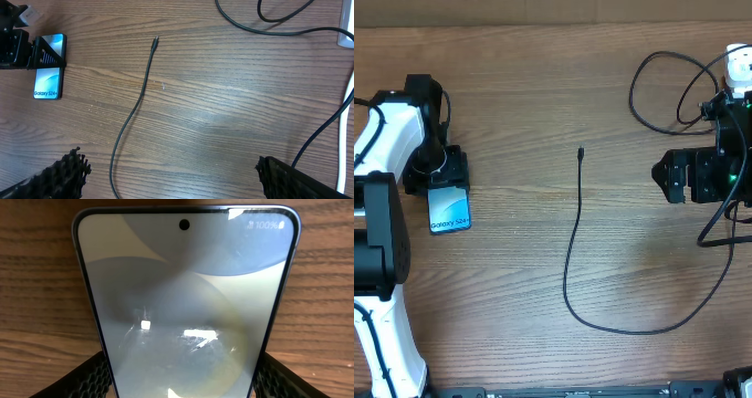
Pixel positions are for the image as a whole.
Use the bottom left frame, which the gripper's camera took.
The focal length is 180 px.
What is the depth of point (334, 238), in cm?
6.7
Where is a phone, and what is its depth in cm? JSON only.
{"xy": [182, 298], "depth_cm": 6.8}
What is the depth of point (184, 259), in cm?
6.1
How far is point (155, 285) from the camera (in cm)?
6.6
